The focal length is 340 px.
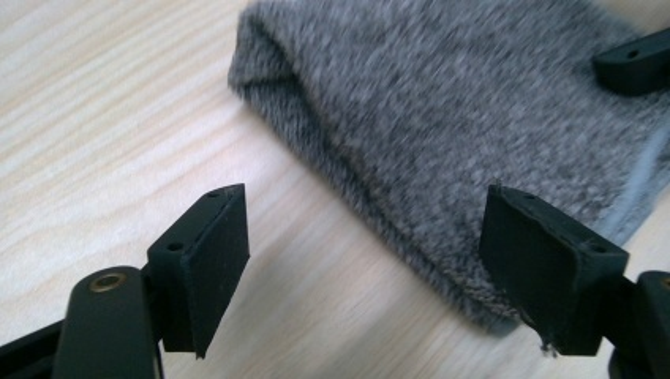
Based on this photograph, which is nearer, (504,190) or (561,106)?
(504,190)

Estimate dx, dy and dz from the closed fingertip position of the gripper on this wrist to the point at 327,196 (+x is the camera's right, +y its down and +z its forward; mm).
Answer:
(-12, -5, 12)

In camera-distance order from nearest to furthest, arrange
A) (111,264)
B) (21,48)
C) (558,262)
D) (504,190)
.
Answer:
(558,262) < (504,190) < (111,264) < (21,48)

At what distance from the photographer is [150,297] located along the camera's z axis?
6.3 cm

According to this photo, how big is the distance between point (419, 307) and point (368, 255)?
0.077ft

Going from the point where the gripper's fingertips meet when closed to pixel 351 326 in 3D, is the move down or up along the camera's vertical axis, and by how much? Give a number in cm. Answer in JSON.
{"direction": "down", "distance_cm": 3.6}

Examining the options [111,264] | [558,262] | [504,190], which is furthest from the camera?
[111,264]

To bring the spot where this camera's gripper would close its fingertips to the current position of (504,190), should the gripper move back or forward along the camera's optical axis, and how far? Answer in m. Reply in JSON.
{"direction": "back", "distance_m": 0.025}

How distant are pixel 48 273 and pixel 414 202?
0.12 meters

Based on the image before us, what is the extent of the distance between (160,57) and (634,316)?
6.77 inches

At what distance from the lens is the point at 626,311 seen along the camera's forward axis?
0.06m

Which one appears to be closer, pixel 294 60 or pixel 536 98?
pixel 294 60

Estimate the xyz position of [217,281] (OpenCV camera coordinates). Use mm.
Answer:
(-26, 20, 76)

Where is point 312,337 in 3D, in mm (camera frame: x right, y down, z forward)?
(-7, 46, 108)

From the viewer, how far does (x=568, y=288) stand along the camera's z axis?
6.6 cm

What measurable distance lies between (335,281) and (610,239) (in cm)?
8.5

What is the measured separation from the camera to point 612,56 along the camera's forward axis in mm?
128

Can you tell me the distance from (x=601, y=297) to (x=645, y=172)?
0.240ft

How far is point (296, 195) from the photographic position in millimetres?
125

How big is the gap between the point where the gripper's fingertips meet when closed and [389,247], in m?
0.01

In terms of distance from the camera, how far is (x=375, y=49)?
11.4cm

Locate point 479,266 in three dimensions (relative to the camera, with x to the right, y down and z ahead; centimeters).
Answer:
(4.1, 2.1, 9.6)

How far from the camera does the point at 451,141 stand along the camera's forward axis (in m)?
0.11

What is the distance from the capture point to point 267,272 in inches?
4.50

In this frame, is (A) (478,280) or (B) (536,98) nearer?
(A) (478,280)

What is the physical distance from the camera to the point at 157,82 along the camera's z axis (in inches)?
5.53

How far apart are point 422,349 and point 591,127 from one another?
3.77 inches
